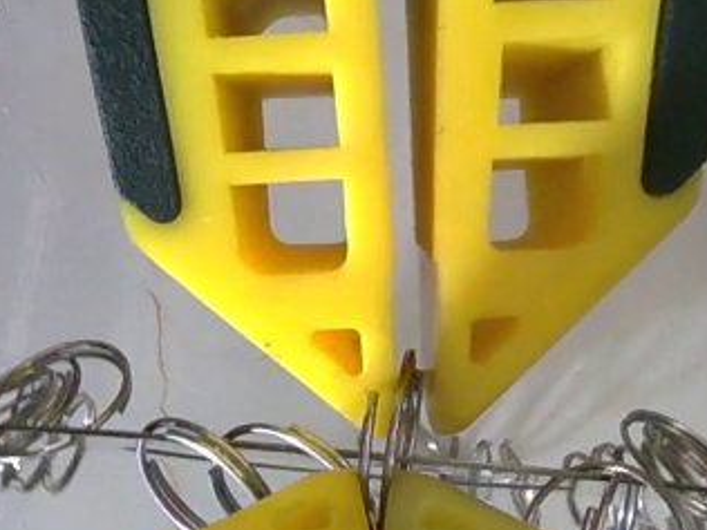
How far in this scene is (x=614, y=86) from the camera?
0.271 ft

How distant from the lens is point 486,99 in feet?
0.270

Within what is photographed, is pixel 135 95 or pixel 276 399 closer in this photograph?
pixel 135 95

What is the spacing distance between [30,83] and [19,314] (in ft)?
0.256

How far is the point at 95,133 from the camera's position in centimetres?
28.2

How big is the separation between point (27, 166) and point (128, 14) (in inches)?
8.51

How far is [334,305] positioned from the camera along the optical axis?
0.090 m

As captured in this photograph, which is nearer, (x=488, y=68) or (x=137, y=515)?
(x=488, y=68)

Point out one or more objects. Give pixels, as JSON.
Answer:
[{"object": "keyring", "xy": [238, 457]}]

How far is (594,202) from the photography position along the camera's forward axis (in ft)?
0.288

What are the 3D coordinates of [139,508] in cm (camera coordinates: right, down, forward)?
(-5.9, 6.7, 24.8)

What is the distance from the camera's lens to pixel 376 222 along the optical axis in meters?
0.087

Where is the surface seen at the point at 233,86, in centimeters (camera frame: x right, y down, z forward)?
(-1.2, -1.7, 8.4)

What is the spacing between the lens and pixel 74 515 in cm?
24.7

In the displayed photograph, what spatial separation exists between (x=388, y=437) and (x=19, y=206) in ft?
0.693

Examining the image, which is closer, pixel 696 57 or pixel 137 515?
pixel 696 57

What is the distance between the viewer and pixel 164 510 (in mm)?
246

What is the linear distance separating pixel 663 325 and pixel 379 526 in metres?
0.212
